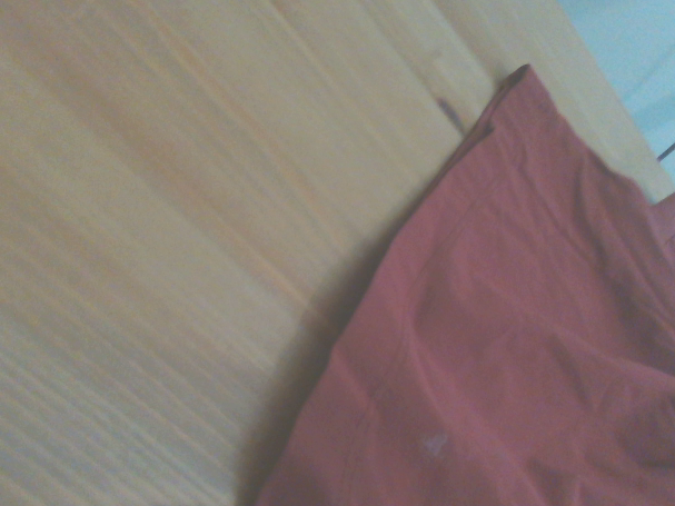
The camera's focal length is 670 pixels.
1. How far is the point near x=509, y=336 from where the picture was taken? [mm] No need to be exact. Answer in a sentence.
The point near x=509, y=336 sits about 272 mm away.
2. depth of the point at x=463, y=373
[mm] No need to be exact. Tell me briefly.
Depth: 248 mm.
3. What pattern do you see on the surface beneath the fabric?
Streaky wood grain
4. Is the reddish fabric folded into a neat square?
No, it's wrinkled and loosely laid.
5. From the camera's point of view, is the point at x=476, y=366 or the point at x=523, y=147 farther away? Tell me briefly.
The point at x=523, y=147, I'd say.
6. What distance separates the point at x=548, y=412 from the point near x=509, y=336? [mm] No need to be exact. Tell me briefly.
Estimated: 36 mm.
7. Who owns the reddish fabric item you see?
I can't tell who owns it from this photo.
